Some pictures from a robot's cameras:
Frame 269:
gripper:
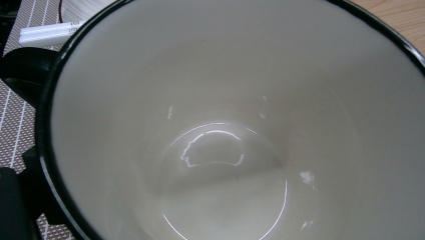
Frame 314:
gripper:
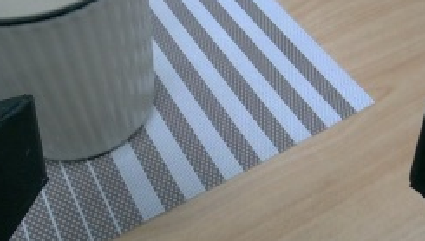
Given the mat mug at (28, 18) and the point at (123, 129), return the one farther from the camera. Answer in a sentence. The point at (123, 129) is the more distant one.
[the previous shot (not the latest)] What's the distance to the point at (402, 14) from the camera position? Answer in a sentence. It's about 22.8 cm away.
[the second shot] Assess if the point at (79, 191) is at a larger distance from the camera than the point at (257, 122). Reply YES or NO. NO
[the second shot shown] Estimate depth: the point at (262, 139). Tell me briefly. Around 20.9 cm.
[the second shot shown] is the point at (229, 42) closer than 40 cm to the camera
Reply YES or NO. YES
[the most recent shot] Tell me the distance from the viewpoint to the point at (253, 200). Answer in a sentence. The camera is 18.9 cm from the point at (253, 200).
